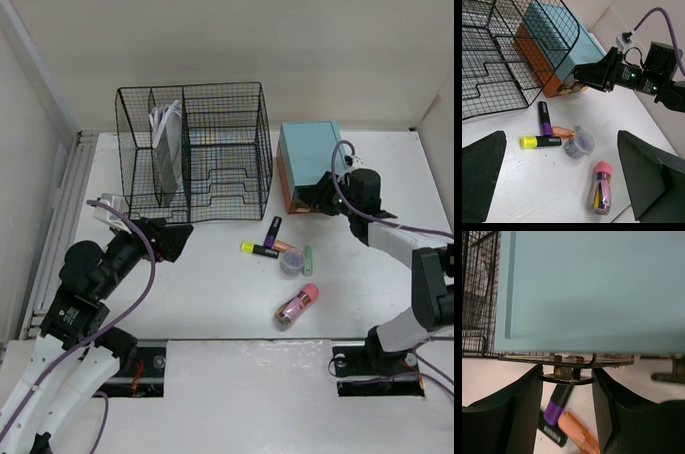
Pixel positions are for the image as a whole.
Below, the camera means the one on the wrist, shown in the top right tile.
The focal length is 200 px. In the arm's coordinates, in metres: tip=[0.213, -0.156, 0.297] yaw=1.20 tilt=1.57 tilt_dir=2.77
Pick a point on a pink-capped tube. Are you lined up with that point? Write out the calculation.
Pink-capped tube: at (601, 187)
Where the gripper would land if lowered straight down: (476, 215)
Gap right in the image ≈ 0.253 m
Gap up in the image ≈ 0.081 m
Image right, in the arm's axes = (cos(yaw), sin(yaw)) = (cos(1.20), sin(1.20)) = (0.362, 0.932)
Image up, in the arm's axes = (-sin(yaw), cos(yaw)) = (-0.932, 0.362)
Move = gap right * image right + gap up * image up = 0.253 * (0.362, 0.932) + 0.081 * (-0.932, 0.362) = (0.016, 0.265) m
Target = tip + move = (0.213, -0.156) + (0.016, 0.265) = (0.229, 0.109) m
Length of the move = sqrt(0.016^2 + 0.265^2) = 0.265 m
Lined up (within 0.02 m)? 0.265 >= 0.02, so no
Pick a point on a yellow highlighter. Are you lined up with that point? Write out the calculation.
Yellow highlighter: at (539, 140)
Where the gripper would land if lowered straight down: (476, 215)
Gap right in the image ≈ 0.096 m
Gap up in the image ≈ 0.169 m
Image right, in the arm's axes = (cos(yaw), sin(yaw)) = (cos(1.20), sin(1.20)) = (0.362, 0.932)
Image up, in the arm's axes = (-sin(yaw), cos(yaw)) = (-0.932, 0.362)
Move = gap right * image right + gap up * image up = 0.096 * (0.362, 0.932) + 0.169 * (-0.932, 0.362) = (-0.123, 0.151) m
Target = tip + move = (0.213, -0.156) + (-0.123, 0.151) = (0.090, -0.005) m
Length of the move = sqrt((-0.123)^2 + 0.151^2) = 0.195 m
Lined up (within 0.02 m)? 0.195 >= 0.02, so no
